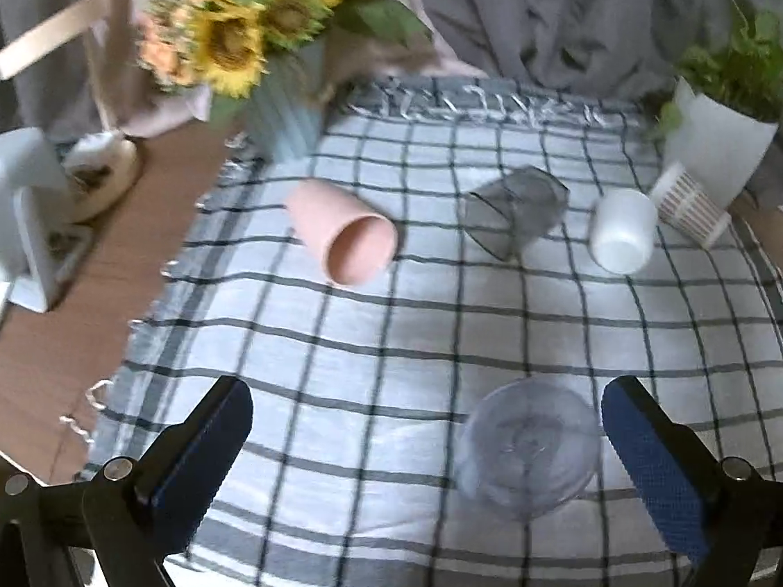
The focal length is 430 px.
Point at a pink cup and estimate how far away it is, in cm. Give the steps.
Position in the image: (352, 242)
Edges: (286, 199), (384, 266)
Apparent size = sqrt((384 - 286)**2 + (266 - 199)**2) = 119 px
Actual size ~ 11.8 cm
Distance from the camera = focal length * actual size / apparent size = 430 * 11.8 / 119 = 42.6 cm
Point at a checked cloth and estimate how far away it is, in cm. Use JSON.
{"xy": [337, 505], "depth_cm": 25.9}
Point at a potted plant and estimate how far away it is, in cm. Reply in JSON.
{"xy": [244, 35], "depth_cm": 33.2}
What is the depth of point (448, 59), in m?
0.605
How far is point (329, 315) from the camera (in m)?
0.370
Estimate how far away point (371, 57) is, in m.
0.569
